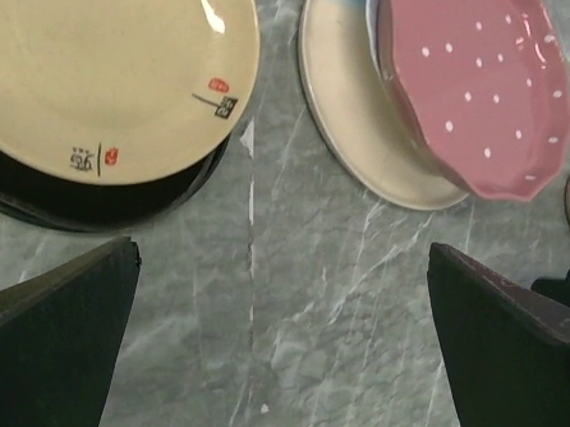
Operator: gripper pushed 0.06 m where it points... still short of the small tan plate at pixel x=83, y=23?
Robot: Yes.
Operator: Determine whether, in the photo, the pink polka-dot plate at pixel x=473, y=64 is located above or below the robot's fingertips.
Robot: Above.
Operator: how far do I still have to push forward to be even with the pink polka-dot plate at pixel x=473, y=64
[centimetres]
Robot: 21 cm.
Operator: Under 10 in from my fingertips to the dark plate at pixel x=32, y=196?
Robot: Yes.
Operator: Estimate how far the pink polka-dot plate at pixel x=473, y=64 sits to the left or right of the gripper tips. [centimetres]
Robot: 12 cm to the right.
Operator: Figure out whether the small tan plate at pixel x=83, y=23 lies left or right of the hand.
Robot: Left.
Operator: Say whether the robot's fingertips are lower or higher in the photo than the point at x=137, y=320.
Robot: Higher.
